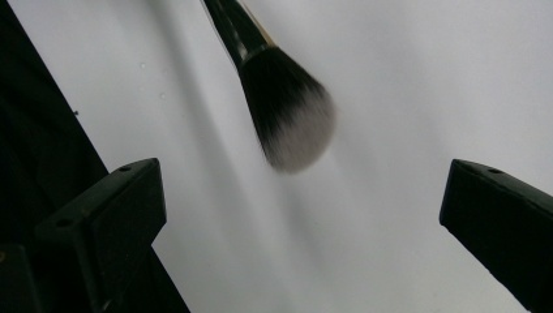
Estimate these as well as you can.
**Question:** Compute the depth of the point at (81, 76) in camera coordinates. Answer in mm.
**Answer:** around 182 mm

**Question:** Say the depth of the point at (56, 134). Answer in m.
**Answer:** around 0.246 m

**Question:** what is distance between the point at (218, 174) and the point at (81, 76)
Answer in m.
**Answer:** around 0.108 m

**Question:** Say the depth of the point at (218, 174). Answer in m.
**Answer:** around 0.197 m

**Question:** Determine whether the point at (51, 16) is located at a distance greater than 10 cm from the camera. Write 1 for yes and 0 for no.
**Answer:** 1

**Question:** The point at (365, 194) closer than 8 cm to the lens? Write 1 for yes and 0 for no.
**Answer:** 0

